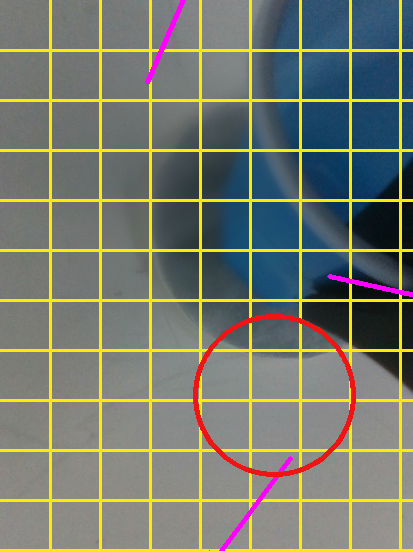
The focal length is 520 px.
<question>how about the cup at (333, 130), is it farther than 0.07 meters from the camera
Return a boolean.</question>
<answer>True</answer>
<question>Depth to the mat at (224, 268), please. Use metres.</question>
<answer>Depth: 0.167 meters.</answer>
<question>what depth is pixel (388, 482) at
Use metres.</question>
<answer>Maybe 0.170 meters.</answer>
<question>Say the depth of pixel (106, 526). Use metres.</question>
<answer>It's about 0.153 meters away.</answer>
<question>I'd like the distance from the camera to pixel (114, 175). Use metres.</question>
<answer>0.166 meters.</answer>
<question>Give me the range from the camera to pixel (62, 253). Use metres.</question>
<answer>Depth: 0.165 meters.</answer>
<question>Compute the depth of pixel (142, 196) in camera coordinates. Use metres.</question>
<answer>Roughly 0.166 meters from the viewpoint.</answer>
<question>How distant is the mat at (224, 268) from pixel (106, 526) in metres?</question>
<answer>0.086 meters</answer>
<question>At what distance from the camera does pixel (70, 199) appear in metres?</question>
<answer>I'd say 0.164 meters.</answer>
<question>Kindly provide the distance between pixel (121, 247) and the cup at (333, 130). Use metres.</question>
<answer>approx 0.077 meters</answer>
